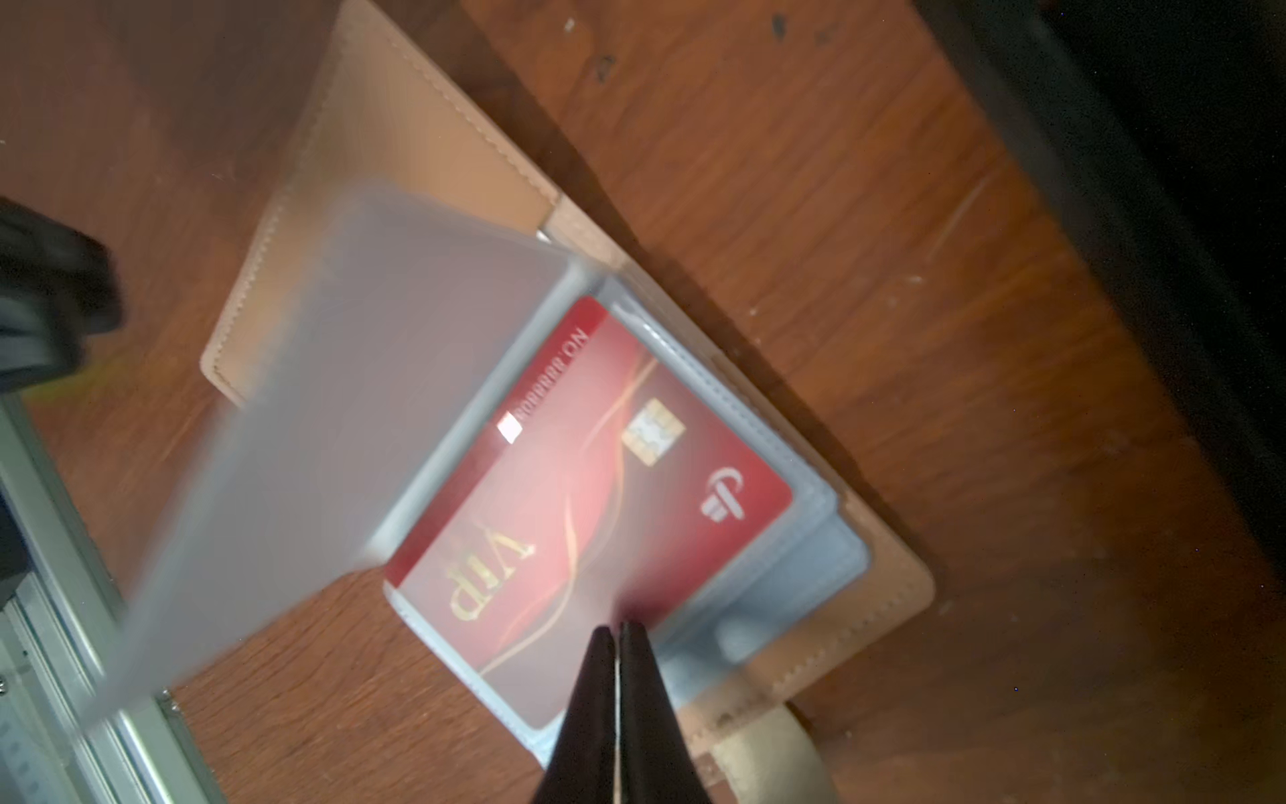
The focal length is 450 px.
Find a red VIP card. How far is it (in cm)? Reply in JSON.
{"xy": [605, 495], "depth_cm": 9.3}
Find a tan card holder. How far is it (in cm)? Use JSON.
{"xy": [390, 124], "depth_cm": 10.6}
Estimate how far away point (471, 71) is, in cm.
10.5
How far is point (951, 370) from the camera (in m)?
0.081
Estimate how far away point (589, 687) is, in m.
0.074
